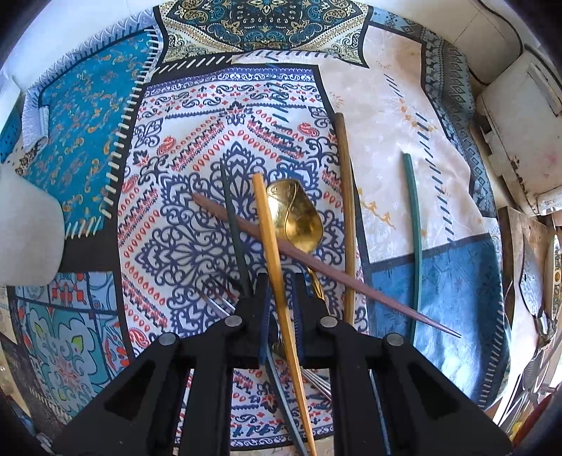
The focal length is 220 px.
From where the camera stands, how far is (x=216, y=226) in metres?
0.130

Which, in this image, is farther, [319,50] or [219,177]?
[319,50]

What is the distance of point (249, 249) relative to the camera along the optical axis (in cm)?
13.0

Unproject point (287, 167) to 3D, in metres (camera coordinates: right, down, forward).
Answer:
(0.004, -0.040, 0.144)

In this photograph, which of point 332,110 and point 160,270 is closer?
point 160,270

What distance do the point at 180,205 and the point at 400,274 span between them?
0.163 metres

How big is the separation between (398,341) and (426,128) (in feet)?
0.679

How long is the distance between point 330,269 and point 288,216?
42 millimetres

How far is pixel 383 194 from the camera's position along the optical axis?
15.1cm

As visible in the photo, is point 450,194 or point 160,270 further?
point 450,194

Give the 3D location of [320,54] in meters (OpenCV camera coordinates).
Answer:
(0.041, -0.181, 0.172)

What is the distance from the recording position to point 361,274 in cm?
13.6

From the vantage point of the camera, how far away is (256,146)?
0.146 metres

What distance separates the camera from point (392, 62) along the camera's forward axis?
19.8 centimetres

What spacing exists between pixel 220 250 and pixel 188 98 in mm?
130

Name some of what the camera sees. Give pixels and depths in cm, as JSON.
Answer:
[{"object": "orange chopstick", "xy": [272, 253], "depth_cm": 11.2}]

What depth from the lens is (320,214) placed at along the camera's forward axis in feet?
0.465

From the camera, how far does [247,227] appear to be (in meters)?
0.131
